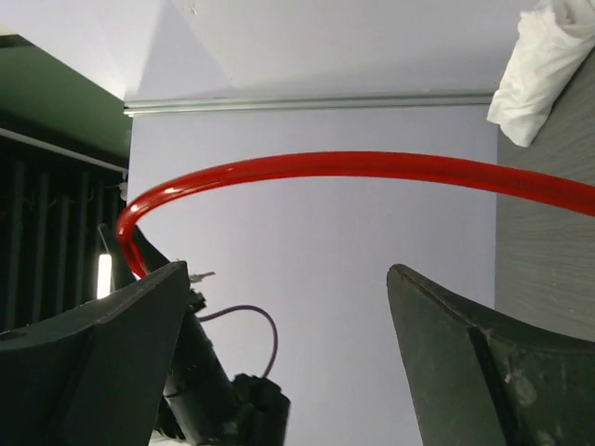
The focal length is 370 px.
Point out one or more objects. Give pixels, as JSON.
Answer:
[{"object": "red cable", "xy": [353, 165]}]

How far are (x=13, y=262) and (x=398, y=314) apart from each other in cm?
227.7

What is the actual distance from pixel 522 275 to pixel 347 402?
1.609ft

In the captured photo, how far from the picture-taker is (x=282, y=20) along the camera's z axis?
0.602 meters

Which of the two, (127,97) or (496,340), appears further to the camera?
(127,97)

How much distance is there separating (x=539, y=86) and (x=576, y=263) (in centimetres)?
24.8

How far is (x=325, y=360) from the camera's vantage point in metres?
0.880

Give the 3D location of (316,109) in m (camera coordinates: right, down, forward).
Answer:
(0.060, -0.293, 0.904)

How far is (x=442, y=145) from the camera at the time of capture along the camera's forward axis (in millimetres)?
854

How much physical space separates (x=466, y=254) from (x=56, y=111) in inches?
68.85

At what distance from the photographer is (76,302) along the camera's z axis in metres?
2.172

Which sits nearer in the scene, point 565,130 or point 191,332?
point 191,332

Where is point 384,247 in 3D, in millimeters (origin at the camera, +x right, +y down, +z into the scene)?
(218, 49, 869)

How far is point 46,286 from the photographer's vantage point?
2043 millimetres

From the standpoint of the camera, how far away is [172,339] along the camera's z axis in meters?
0.130

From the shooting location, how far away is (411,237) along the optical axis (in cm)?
85.8

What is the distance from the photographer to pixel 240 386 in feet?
1.218

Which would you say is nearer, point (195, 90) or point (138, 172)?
point (195, 90)
